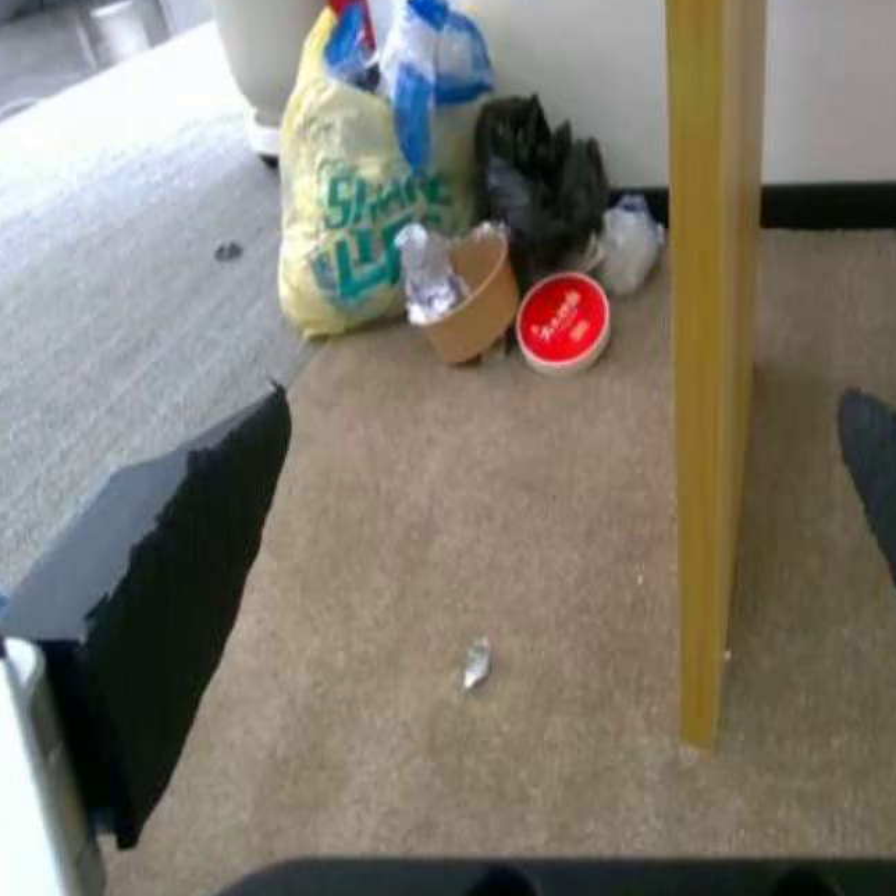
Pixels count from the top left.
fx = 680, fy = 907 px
In three-dimensional space, how far apart are the red lid and the yellowish printed bag?
a. 0.465 m
b. 0.727 m
c. 0.190 m
d. 0.297 m
=> d. 0.297 m
Does the red lid surpass 0.2 m in width?
a. No
b. Yes
=> a. No
I'm wondering how far the brown cup is from the light wooden table.
a. 0.505 m
b. 1.003 m
=> a. 0.505 m
